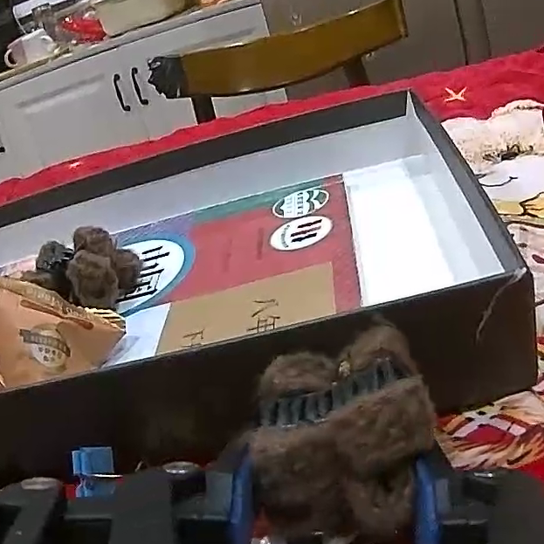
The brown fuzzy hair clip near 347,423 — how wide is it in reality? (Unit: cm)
3.6 cm or so.
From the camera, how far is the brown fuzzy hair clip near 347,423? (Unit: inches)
Maybe 4.8 in.
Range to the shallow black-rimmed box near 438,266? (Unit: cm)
The depth is 24.8 cm.
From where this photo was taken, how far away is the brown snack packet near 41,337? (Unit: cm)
It's roughly 22.0 cm from the lens.
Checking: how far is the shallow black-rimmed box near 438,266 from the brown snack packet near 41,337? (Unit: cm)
I get 15.1 cm.
